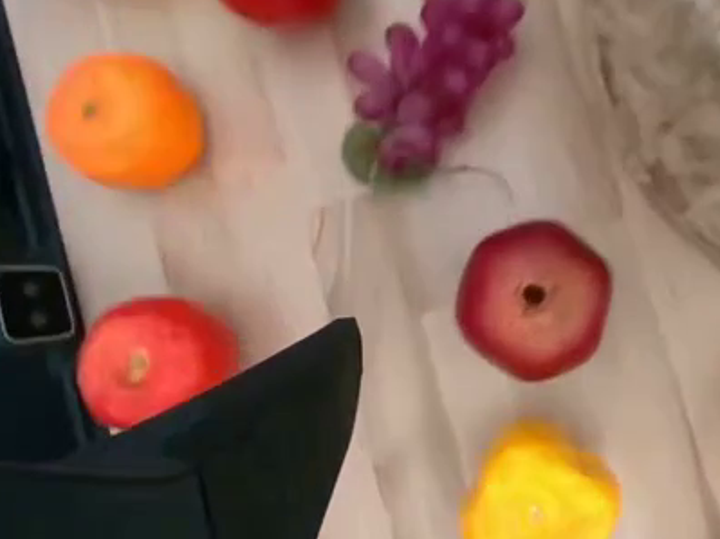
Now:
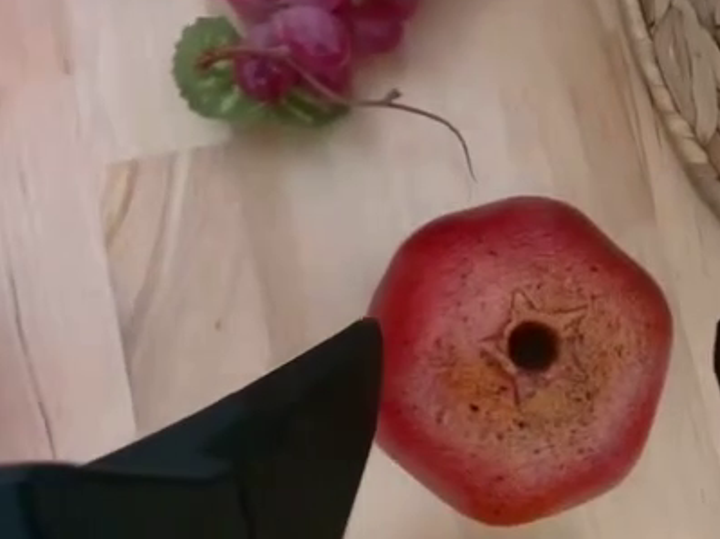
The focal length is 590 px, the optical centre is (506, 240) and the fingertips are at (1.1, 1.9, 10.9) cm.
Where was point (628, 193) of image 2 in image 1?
[605, 204]
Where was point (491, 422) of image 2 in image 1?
[518, 330]
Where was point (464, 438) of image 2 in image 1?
[507, 339]
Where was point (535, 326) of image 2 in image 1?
[534, 286]
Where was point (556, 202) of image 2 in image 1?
[550, 223]
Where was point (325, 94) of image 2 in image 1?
[424, 167]
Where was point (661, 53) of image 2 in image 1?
[621, 116]
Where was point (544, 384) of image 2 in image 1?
[541, 311]
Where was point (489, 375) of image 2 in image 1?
[516, 309]
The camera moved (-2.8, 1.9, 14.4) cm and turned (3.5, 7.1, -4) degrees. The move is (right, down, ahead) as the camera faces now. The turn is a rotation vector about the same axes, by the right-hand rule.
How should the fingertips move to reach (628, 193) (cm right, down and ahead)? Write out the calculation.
Match in image 1: (605, 204)
Lens distortion: small
With the camera's turn undone = (605, 204) rotated by (-3.5, -7.1, 4) degrees = (532, 245)
Parallax in x = 532 - 628 = -96 px
Pixels from centre = 532 - 506 = 26 px
Depth = (focal length × move right - pixels from centre × move ahead) / parallax = (590 × (-2.8) - 26 × 14.4) / (-96) = (-1652 - 374.4) / (-96) = -2026.4 / (-96) = 21.1 cm
Right of the camera = (x - centre x) × depth / focal length = (628 - 506) × 21.1 / 590 = 4.4 cm
Down from the camera = (y - centre y) × depth / focal length = (193 - 240) × 21.1 / 590 = -1.7 cm
From the fingertips = (right, down, depth) - fingertips = (4.4, -1.7, 21.1) - (1.1, 1.9, 10.9) = (3.3, -3.6, 10.2) cm
Between the fingers? no
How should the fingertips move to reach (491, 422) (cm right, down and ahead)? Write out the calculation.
Match in image 1: (518, 330)
Lens distortion: small
With the camera's turn undone = (518, 330) rotated by (-3.5, -7.1, 4) degrees = (437, 366)
Parallax in y = 366 - 422 = -56 px
Pixels from centre = 366 - 240 = 126 px
Depth = (focal length × move down - pixels from centre × move ahead) / parallax = (590 × 1.9 - 126 × 14.4) / (-56) = (1121 - 1814.4) / (-56) = -693.4 / (-56) = 12.4 cm
Right of the camera = (x - centre x) × depth / focal length = (491 - 506) × 12.4 / 590 = -0.3 cm
Down from the camera = (y - centre y) × depth / focal length = (422 - 240) × 12.4 / 590 = 3.8 cm
From the fingertips = (right, down, depth) - fingertips = (-0.3, 3.8, 12.4) - (1.1, 1.9, 10.9) = (-1.4, 1.9, 1.5) cm
Between the fingers? no
